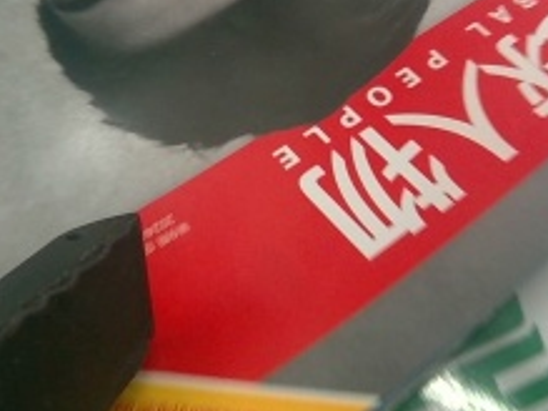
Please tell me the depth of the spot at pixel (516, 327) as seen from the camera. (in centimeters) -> 12.0 cm
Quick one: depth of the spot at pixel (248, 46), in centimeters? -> 14.8 cm
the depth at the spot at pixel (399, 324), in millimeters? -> 109 mm
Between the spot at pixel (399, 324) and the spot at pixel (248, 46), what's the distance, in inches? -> 3.3 in
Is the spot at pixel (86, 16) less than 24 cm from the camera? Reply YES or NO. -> YES
